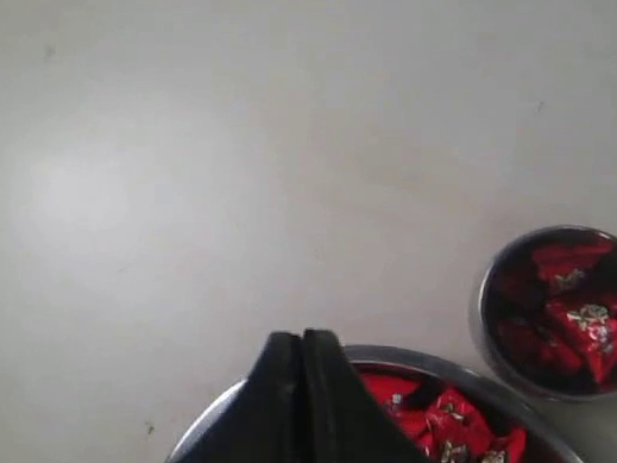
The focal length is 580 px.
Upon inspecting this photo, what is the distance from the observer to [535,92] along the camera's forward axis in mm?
320

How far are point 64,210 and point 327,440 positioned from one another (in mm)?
354

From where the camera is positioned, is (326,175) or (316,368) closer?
(316,368)

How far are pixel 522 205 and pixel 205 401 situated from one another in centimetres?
20.5

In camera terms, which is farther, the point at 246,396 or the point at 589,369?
the point at 589,369

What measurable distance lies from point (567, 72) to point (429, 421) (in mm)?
198

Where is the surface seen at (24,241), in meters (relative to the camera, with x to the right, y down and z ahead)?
(-0.189, 0.006, 0.393)

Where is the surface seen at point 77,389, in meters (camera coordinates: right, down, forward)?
(-0.140, 0.096, 0.359)

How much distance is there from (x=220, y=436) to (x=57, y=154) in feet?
1.208

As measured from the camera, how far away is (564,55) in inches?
12.59

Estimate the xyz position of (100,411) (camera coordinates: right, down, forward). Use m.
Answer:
(-0.123, 0.106, 0.352)

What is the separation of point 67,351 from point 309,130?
20.3cm

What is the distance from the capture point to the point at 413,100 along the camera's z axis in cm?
33.8

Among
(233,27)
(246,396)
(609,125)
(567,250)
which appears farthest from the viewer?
(233,27)

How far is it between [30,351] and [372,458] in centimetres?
35.5

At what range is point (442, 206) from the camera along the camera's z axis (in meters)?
0.321

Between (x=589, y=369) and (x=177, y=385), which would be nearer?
(x=589, y=369)

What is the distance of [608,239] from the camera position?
0.226 metres

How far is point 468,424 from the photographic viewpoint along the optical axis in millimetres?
273

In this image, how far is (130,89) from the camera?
1.297ft

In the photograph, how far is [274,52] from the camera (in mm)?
370

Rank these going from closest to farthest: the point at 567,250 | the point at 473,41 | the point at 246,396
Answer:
the point at 246,396
the point at 567,250
the point at 473,41

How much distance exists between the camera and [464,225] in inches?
12.45
